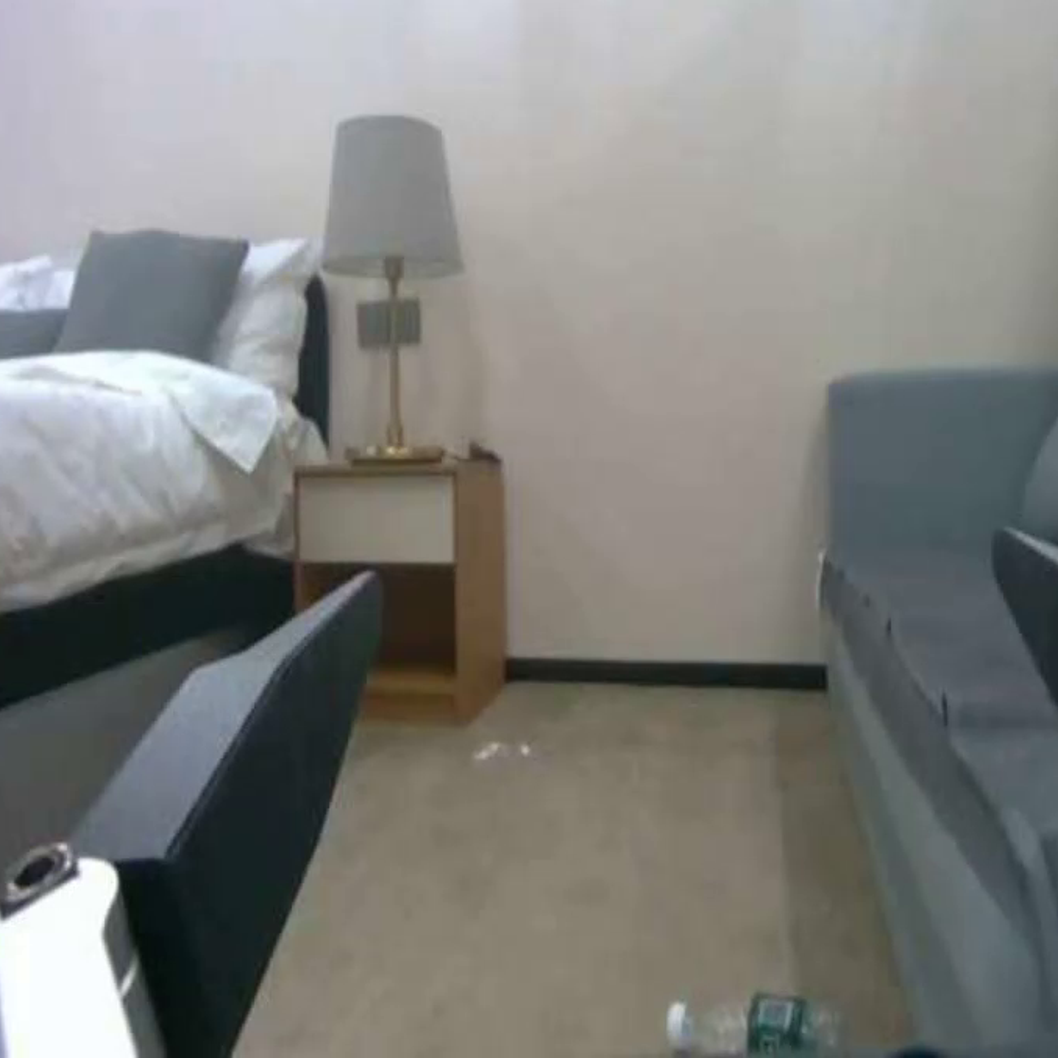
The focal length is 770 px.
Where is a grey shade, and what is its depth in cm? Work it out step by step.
Position in the image: (392, 197)
Edge pixels: (330, 196), (450, 196)
Apparent span = 450 - 330 = 120 px
Real span ≈ 26.4 cm
Distance = focal length × real span / apparent span = 770 × 26.4 / 120 = 169.4 cm
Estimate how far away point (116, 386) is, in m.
1.415
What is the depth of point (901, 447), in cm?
168.9
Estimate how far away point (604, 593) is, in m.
1.976
